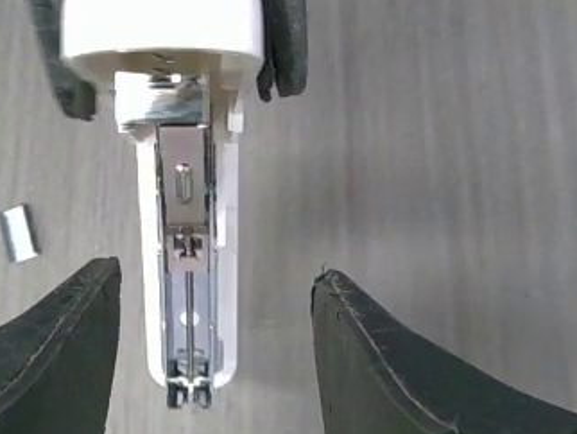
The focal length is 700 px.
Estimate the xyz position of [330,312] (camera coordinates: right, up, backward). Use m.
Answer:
(0.007, -0.017, -0.123)

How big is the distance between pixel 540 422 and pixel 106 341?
3.41 inches

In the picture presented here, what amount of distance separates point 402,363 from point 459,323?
200 mm

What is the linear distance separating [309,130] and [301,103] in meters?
0.013

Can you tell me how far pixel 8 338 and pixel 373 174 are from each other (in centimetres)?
21.8

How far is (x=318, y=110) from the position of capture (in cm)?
30.7

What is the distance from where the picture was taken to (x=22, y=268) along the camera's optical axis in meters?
0.307

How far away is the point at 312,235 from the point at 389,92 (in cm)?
7.0

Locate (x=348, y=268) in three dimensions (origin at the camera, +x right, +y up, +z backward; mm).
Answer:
(24, -21, -293)

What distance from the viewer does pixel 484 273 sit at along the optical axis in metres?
0.287

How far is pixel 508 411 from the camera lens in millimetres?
75

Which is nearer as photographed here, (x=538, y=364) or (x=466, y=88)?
(x=538, y=364)

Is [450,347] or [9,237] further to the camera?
[9,237]

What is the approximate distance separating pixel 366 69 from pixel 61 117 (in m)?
0.141

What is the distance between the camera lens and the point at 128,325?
29.8cm

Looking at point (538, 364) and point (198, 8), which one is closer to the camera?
point (198, 8)

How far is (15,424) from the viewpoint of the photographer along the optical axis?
76mm

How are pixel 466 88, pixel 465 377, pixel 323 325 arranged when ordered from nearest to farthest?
pixel 465 377 < pixel 323 325 < pixel 466 88

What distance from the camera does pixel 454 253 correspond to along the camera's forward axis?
29.0cm

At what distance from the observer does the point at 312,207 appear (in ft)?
0.981

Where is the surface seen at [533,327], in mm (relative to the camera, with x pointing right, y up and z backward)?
(94, -42, -281)

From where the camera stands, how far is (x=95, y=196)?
1.017ft

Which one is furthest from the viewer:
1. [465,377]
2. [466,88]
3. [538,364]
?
[466,88]
